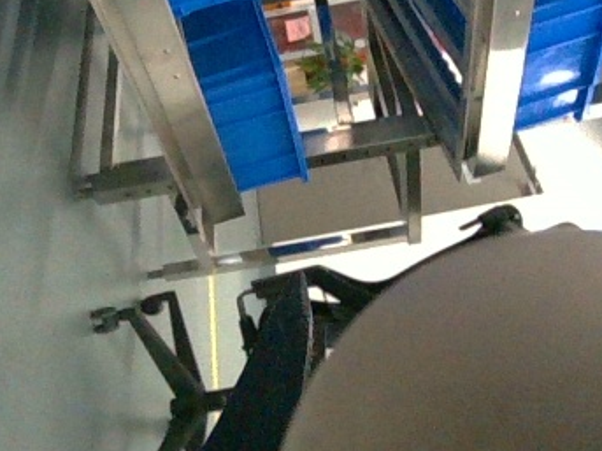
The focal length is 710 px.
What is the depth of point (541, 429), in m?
0.07
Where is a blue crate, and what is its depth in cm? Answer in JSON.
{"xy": [236, 60], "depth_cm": 122.8}
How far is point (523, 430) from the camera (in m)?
0.07
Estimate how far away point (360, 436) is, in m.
0.08
